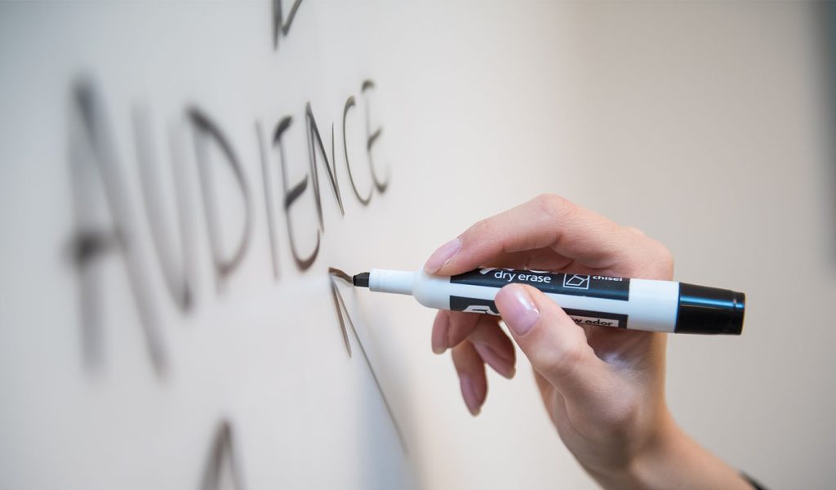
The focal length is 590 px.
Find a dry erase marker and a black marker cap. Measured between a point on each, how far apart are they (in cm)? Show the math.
Dry erase marker: pixel (578, 299), depth ≈ 17.6 cm
Black marker cap: pixel (709, 310), depth ≈ 17.2 cm
Gap across the image ≈ 3.7 cm
Depth gap = 17.6 − 17.2 = 0.4 cm
Straight-line distance = √(gap across the image² + depth gap²) = √(3.7² + 0.4²) = 3.7 cm
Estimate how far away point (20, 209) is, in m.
0.106
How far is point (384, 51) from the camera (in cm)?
21.1
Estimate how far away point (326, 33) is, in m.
0.184
